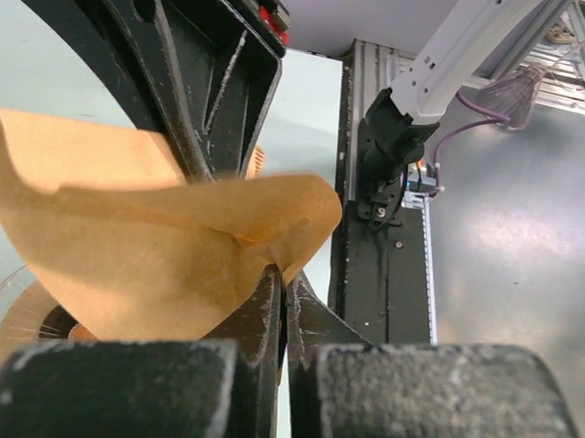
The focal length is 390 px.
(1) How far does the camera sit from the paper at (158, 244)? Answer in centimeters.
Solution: roughly 14.3 centimeters
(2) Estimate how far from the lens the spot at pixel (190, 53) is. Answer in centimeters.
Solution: roughly 15.4 centimeters
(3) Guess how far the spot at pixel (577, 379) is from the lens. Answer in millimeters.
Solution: roughly 521 millimeters
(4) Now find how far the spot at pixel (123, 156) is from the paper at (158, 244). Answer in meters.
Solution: roughly 0.034 meters
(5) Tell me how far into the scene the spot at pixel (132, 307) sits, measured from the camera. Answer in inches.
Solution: roughly 5.5 inches
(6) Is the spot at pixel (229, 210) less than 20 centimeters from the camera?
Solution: yes
